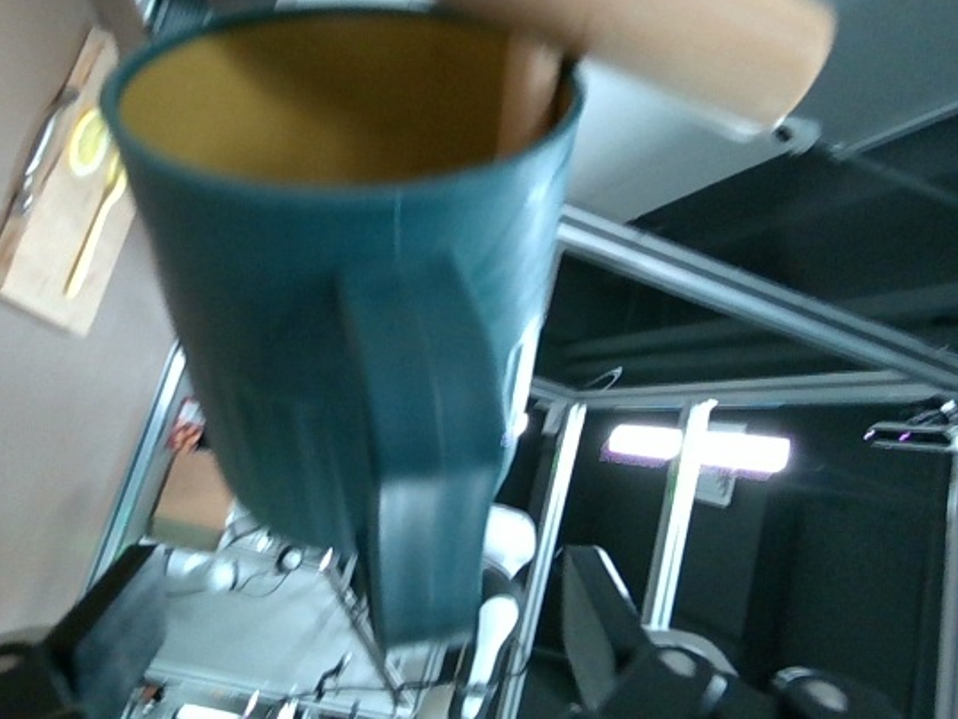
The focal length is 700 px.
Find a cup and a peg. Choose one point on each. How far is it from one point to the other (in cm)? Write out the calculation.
Cup: at (301, 272), depth ~ 10.8 cm
Peg: at (529, 90), depth ~ 12.5 cm
Difference across the image ~ 5.1 cm
Depth difference = 12.5 - 10.8 = 1.7 cm
Total distance = sqrt(difference across the image**2 + depth difference**2) = sqrt(5.1**2 + 1.7**2) = 5.4 cm
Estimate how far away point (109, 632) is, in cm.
12.2
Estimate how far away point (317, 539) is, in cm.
14.3
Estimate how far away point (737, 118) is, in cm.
12.1
